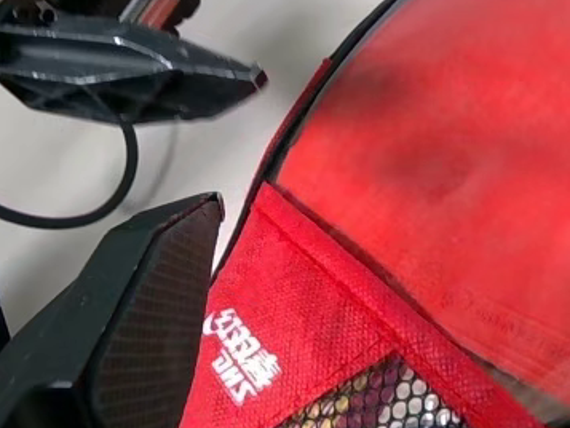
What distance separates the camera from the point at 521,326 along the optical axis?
0.136 meters

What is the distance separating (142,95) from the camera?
0.136 m

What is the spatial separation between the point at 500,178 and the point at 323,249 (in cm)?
5.5

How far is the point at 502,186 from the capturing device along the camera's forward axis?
0.508ft

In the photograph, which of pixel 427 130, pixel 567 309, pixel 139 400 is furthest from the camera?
pixel 427 130

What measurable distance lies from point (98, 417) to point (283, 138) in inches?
6.51

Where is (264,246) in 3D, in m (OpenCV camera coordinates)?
(-0.006, 0.010, 0.199)

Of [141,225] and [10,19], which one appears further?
[10,19]

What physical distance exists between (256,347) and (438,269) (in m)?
0.057

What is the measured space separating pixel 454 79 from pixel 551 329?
0.083 meters

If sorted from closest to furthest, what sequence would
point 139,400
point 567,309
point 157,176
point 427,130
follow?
point 139,400
point 567,309
point 427,130
point 157,176

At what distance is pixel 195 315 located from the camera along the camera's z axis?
0.307 ft

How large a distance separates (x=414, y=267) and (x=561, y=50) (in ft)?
0.234

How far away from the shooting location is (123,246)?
0.266ft

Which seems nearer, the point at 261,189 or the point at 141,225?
the point at 141,225

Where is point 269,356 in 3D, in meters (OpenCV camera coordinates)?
(-0.004, 0.039, 0.177)

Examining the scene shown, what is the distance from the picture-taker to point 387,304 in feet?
0.526

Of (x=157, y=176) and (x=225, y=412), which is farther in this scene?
(x=157, y=176)

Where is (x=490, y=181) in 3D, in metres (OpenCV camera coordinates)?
(0.053, -0.008, 0.158)

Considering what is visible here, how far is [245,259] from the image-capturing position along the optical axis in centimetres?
20.1

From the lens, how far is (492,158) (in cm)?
16.1

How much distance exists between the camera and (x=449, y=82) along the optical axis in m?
0.183
